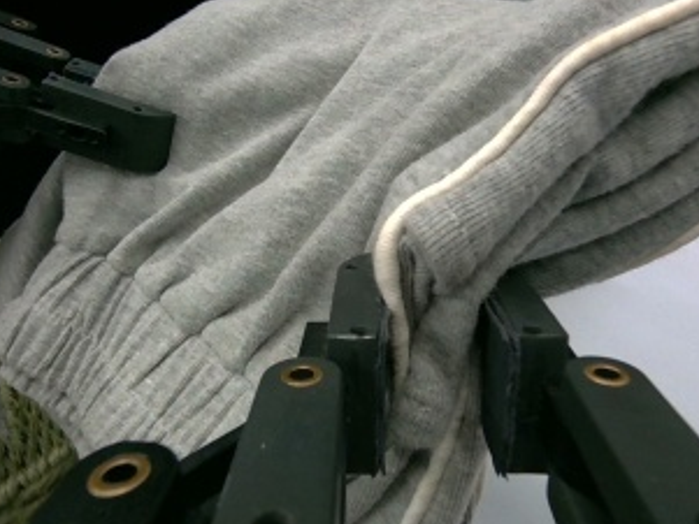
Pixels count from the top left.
Please tell me the depth of the spot at [474, 91] as seen from the camera. Report lengths in cm. No need to be exact. -> 10
The spot at [323, 251] vs the spot at [479, 253]: how much deeper into the scene is the first in cm? No need to be exact. -> 4
how much further back is the spot at [170, 244] compared to the spot at [614, 137]
Report lengths in cm. No need to be exact. -> 9
I need to know: is the spot at [203, 402] over 10 centimeters from the camera? -> yes
What is the true 3D distance from the spot at [474, 91] to the spot at [203, 402] in cm? No need to be exact. -> 11
what depth is the spot at [695, 258] at
Report lengths in cm. No need to be exact. -> 34
